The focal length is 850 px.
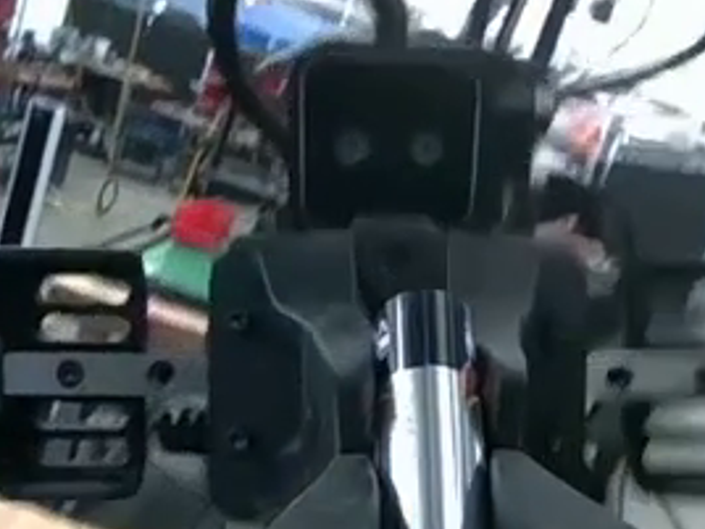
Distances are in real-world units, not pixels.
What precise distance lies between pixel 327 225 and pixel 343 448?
0.101 m

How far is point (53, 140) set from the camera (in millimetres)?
3935

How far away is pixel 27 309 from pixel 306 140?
3.06 inches

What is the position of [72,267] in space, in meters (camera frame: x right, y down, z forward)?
(-0.063, 0.001, 0.194)

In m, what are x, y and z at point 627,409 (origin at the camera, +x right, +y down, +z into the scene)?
(0.065, 0.034, 0.197)

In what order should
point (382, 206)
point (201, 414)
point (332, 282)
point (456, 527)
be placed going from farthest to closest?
1. point (382, 206)
2. point (201, 414)
3. point (332, 282)
4. point (456, 527)

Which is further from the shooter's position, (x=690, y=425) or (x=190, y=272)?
(x=190, y=272)

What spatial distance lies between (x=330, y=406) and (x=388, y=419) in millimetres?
32

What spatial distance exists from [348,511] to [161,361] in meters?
0.118

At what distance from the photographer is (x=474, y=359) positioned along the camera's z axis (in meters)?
0.111

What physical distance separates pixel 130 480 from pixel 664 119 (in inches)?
189.86

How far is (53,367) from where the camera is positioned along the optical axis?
0.187 m

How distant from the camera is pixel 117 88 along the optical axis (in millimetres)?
5062

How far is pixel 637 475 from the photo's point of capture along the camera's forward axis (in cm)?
19.9

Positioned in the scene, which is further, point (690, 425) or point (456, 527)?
point (690, 425)

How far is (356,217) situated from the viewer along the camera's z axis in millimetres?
218

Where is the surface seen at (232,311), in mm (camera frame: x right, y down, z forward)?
(-24, 10, 170)

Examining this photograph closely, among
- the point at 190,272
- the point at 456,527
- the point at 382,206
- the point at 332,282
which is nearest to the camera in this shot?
the point at 456,527

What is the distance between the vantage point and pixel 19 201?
3.948 meters

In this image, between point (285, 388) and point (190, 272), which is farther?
point (190, 272)

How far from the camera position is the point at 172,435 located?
191 millimetres

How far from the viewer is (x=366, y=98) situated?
0.212 m

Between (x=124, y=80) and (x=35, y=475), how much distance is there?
513.2 centimetres
